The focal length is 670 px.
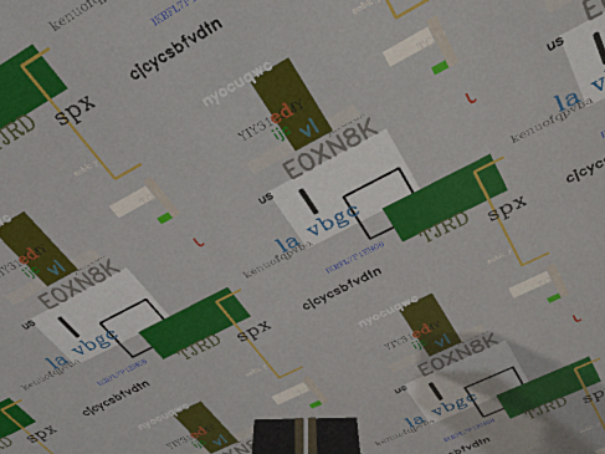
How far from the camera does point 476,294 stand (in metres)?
0.156

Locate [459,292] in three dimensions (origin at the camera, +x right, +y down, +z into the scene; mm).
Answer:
(36, 15, 156)

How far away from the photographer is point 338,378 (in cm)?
16.8

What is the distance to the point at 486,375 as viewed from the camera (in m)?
0.169

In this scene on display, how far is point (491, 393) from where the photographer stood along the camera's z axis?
0.566ft

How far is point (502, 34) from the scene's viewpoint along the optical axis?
125 millimetres

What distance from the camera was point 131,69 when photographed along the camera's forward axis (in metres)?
0.126

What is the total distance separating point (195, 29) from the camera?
12.3cm

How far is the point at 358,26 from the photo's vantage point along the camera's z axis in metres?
0.123

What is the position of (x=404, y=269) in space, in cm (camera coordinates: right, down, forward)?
(2.3, 0.9, 15.2)

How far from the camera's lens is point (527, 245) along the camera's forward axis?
14.9 cm

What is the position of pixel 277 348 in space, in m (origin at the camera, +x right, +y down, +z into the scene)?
(-0.006, 0.029, 0.163)
